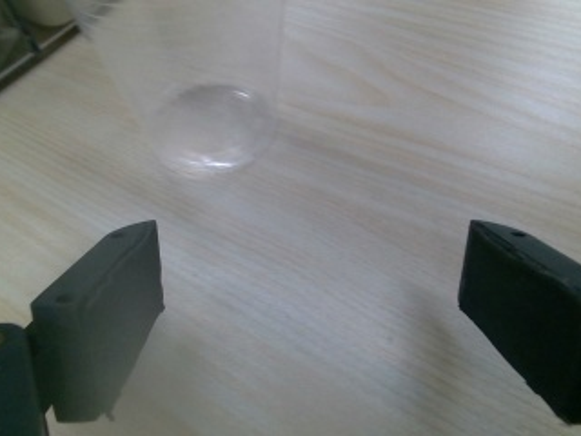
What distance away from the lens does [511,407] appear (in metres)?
0.10

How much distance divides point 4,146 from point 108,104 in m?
0.04

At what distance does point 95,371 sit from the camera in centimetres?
6.4

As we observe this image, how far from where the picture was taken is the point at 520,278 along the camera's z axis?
7.7 cm

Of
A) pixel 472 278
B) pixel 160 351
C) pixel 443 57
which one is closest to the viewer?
pixel 472 278

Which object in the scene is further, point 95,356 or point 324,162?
point 324,162

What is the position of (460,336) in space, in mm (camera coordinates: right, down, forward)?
(48, 34, 114)

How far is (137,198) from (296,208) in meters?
0.06

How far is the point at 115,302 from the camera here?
71 millimetres

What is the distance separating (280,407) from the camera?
4.09 inches

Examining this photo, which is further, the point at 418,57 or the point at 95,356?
the point at 418,57

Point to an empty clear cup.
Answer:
(204, 89)

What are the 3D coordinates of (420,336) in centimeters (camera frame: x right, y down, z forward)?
(3.7, 3.4, 11.4)

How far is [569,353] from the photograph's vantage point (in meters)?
0.07

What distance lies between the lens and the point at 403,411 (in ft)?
0.34

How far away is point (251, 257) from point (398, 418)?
6.1cm

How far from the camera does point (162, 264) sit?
0.12 meters

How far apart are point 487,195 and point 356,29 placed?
99 millimetres
